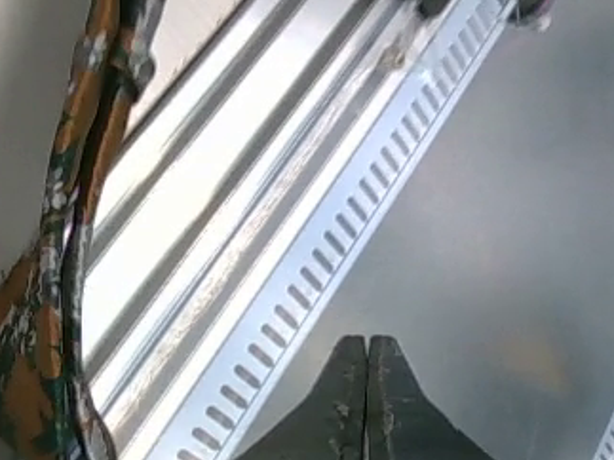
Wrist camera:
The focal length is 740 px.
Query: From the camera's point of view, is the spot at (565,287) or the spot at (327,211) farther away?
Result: The spot at (565,287), I'd say.
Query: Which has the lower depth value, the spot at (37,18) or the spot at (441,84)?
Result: Looks like the spot at (37,18).
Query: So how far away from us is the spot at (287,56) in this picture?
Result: Its depth is about 343 millimeters.
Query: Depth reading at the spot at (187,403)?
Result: About 326 millimeters from the camera.
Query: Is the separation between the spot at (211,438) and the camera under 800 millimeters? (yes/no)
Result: Yes
